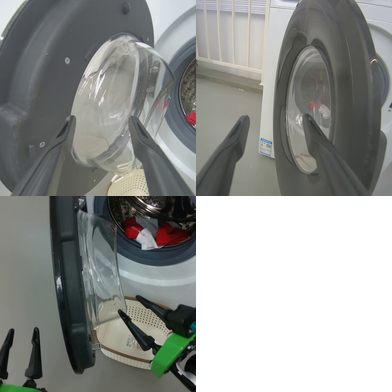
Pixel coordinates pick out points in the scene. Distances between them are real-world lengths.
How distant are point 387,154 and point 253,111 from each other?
2.952 feet

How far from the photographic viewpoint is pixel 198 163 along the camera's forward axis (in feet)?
1.999

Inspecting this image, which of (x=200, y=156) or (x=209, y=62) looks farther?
(x=209, y=62)

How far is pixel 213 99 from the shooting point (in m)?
1.153

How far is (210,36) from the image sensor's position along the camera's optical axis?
118.9cm

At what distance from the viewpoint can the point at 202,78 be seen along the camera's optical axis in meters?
1.397

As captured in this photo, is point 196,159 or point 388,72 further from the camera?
point 196,159

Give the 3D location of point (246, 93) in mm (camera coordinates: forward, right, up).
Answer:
(1348, -491, 46)

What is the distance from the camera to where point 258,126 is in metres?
0.948

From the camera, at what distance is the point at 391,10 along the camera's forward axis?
37.9 cm

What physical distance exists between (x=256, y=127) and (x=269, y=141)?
309 millimetres

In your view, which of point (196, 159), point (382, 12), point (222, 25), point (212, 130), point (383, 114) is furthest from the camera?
point (222, 25)

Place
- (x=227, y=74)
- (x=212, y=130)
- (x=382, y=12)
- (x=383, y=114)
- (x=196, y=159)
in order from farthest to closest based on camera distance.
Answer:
(x=227, y=74) → (x=212, y=130) → (x=196, y=159) → (x=383, y=114) → (x=382, y=12)

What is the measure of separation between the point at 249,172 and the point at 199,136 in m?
0.406

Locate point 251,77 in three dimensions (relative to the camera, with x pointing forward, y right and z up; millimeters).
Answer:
(1422, -467, 224)

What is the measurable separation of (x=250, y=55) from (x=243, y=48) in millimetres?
85

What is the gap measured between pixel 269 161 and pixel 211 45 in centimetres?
123.8

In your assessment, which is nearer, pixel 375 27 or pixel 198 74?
pixel 375 27

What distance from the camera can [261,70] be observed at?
1.269 m

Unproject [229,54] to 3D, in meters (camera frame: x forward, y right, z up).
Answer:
(1.261, -0.653, 0.436)

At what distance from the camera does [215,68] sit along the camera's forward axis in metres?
1.414

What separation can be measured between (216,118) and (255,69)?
60.5 cm

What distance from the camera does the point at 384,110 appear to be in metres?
0.501
